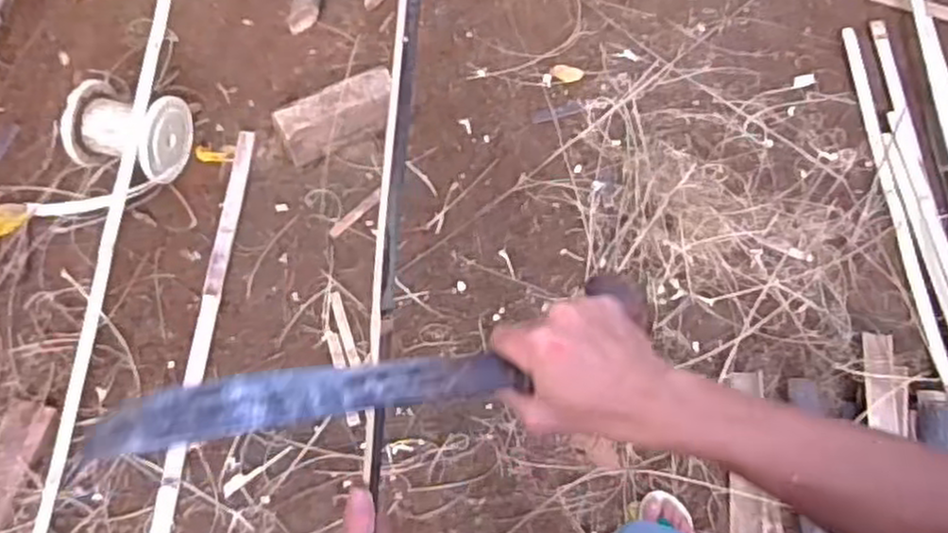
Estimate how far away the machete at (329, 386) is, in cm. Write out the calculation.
Edges: (80, 459), (644, 312)
Real size ≈ 38.2 cm
Size in pixels = √((644 − 80)² + (459 − 312)²) = 583 px
Focal length ≈ 730 px
Depth = focal length × real size / size in pixels = 730 × 38.2 / 583 = 47.8 cm
